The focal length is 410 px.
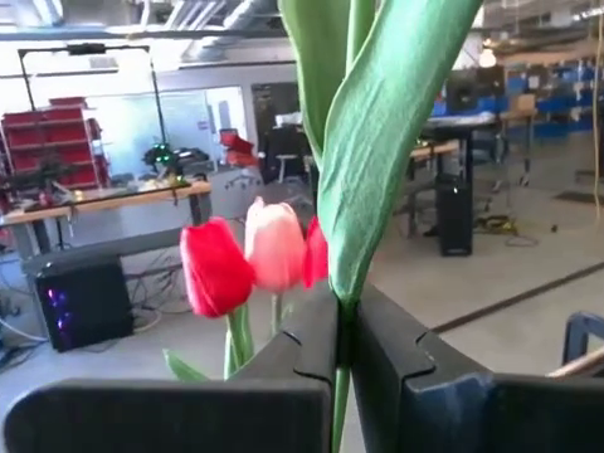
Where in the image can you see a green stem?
(342, 346)

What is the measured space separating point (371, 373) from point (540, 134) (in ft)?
19.82

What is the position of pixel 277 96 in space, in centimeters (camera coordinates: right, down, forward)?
(-30.7, -164.3, 515.8)

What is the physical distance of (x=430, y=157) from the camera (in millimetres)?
4107

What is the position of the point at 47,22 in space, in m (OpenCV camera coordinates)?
(-2.997, -2.406, 4.793)

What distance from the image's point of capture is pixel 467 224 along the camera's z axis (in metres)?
3.48

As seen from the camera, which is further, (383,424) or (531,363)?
(531,363)

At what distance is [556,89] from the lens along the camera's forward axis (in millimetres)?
4935

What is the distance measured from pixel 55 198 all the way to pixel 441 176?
10.691ft

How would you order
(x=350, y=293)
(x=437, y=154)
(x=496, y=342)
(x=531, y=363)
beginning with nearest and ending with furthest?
(x=350, y=293)
(x=531, y=363)
(x=496, y=342)
(x=437, y=154)

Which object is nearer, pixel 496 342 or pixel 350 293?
pixel 350 293

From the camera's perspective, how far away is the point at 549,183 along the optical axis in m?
5.26

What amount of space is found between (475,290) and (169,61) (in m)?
4.41

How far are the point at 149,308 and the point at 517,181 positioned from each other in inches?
187.19

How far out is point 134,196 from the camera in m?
2.75

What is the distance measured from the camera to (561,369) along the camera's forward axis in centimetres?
55.2

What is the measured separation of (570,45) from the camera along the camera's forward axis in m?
4.80

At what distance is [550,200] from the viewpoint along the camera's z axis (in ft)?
15.69
